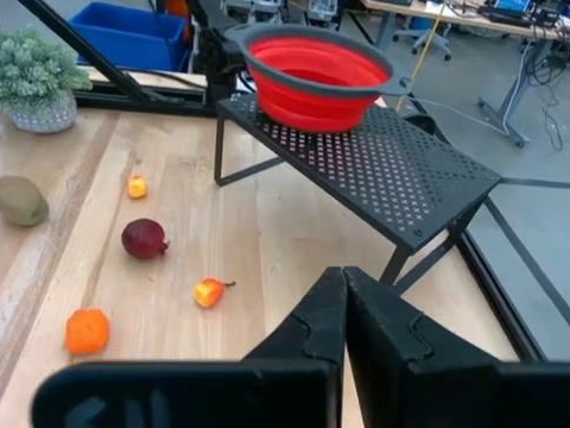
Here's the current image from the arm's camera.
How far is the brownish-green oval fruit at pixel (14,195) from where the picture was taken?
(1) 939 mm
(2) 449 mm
(2)
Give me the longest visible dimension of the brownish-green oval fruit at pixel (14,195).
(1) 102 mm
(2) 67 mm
(2)
